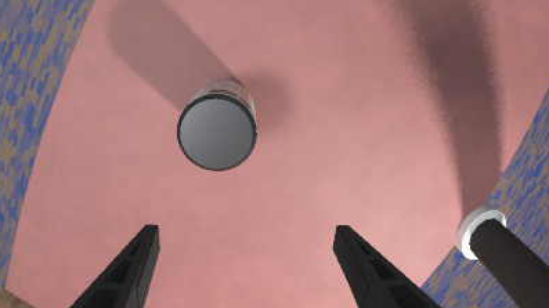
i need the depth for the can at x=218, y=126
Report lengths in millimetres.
318 millimetres.

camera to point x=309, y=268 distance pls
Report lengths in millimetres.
Around 509 millimetres.

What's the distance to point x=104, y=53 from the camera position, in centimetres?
About 38.9 centimetres from the camera.

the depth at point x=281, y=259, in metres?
It's about 0.500 metres away.

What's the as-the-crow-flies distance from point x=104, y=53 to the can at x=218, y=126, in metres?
Around 0.197 metres.

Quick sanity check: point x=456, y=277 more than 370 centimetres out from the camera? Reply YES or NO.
NO

